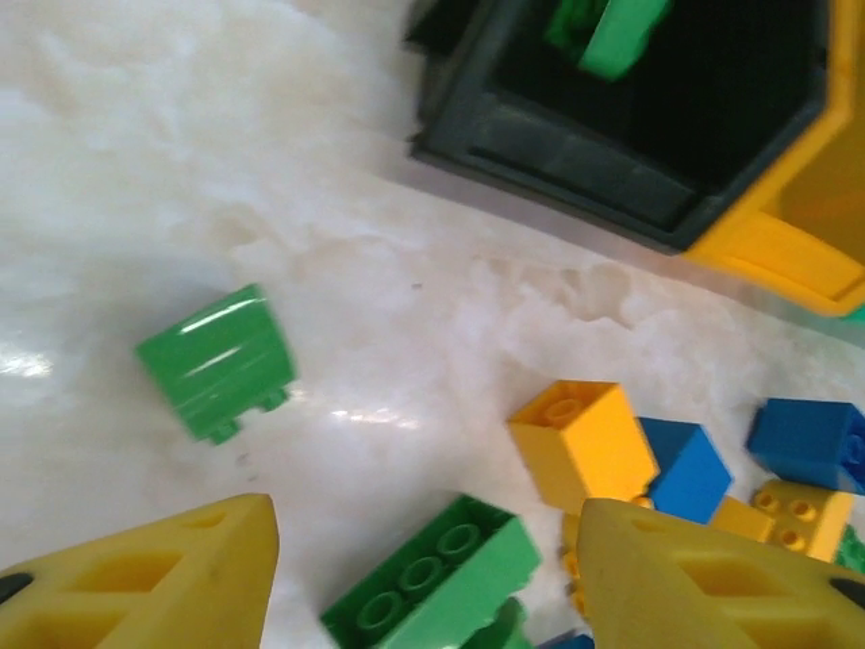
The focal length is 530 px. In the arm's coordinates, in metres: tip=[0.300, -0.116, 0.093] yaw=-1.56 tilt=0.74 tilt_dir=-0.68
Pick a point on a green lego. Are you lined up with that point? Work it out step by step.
Green lego: pixel (220, 364)
Going straight down, the gripper lands at: (296, 460)
Gap right in the image ~ -0.028 m
Gap up in the image ~ 0.029 m
Image right, in the arm's axes = (cos(yaw), sin(yaw)) = (cos(-1.56), sin(-1.56)) = (0.011, -1.000)
Image up, in the arm's axes = (-sin(yaw), cos(yaw)) = (1.000, 0.011)
Move = gap right * image right + gap up * image up = -0.028 * (0.011, -1.000) + 0.029 * (1.000, 0.011) = (0.029, 0.028) m
New position = tip + move = (0.300, -0.116) + (0.029, 0.028) = (0.329, -0.088) m
Distance to move = sqrt(0.029**2 + 0.028**2) = 0.040 m
Lined up (within 0.02 m)? 0.040 >= 0.02, so no
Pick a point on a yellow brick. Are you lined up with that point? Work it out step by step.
Yellow brick: pixel (577, 436)
Going straight down, the gripper lands at: (296, 460)
Gap right in the image ~ 0.084 m
Gap up in the image ~ 0.007 m
Image right, in the arm's axes = (cos(yaw), sin(yaw)) = (cos(-1.56), sin(-1.56)) = (0.011, -1.000)
Image up, in the arm's axes = (-sin(yaw), cos(yaw)) = (1.000, 0.011)
Move = gap right * image right + gap up * image up = 0.084 * (0.011, -1.000) + 0.007 * (1.000, 0.011) = (0.008, -0.084) m
New position = tip + move = (0.300, -0.116) + (0.008, -0.084) = (0.308, -0.200) m
Distance to move = sqrt(0.008**2 + (-0.084)**2) = 0.084 m
Lined up (within 0.02 m)? 0.084 >= 0.02, so no
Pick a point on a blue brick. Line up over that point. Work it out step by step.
Blue brick: pixel (808, 442)
Going straight down, the gripper lands at: (296, 460)
Gap right in the image ~ 0.233 m
Gap up in the image ~ -0.003 m
Image right, in the arm's axes = (cos(yaw), sin(yaw)) = (cos(-1.56), sin(-1.56)) = (0.011, -1.000)
Image up, in the arm's axes = (-sin(yaw), cos(yaw)) = (1.000, 0.011)
Move = gap right * image right + gap up * image up = 0.233 * (0.011, -1.000) + (-0.003) * (1.000, 0.011) = (0.000, -0.233) m
New position = tip + move = (0.300, -0.116) + (0.000, -0.233) = (0.300, -0.349) m
Distance to move = sqrt(0.000**2 + (-0.233)**2) = 0.233 m
Lined up before the move (within 0.02 m)? 0.233 >= 0.02, so no
